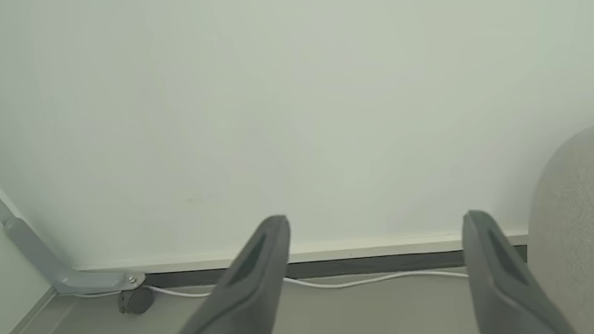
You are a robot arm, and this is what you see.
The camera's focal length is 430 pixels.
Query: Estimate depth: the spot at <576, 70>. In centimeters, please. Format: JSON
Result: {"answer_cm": 52.7}
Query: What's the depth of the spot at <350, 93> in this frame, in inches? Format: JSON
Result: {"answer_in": 25.0}
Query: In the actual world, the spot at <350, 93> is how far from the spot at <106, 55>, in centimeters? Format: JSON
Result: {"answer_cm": 37.5}
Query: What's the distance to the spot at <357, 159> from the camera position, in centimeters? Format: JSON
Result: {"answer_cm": 69.9}
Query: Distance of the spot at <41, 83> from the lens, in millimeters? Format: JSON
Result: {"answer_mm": 770}
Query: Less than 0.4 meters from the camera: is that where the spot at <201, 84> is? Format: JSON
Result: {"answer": false}
